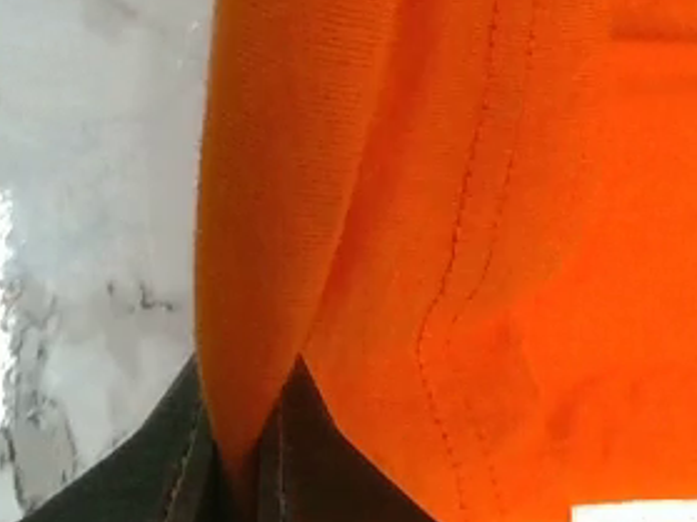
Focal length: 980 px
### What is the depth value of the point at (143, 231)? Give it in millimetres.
189

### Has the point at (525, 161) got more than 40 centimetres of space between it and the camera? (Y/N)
N

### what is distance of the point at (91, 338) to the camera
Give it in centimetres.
19.1

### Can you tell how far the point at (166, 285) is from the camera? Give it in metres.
0.191

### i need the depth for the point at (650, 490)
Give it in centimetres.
20.9

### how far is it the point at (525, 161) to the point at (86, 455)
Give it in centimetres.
10.4

